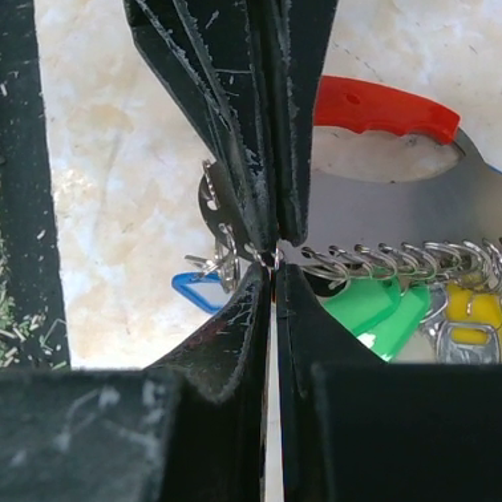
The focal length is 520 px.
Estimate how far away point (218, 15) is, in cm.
10.7
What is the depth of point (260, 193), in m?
0.134
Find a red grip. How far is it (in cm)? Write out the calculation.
Location: (359, 106)
Opposite edges: (384, 130), (391, 88)
Apparent size = √((391 − 384)² + (130 − 88)²) = 43 px
Real size ≈ 2.0 cm
Depth = focal length × real size ÷ apparent size = 520 × 2.0 ÷ 43 = 24.2 cm
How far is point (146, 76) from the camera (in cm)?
25.3
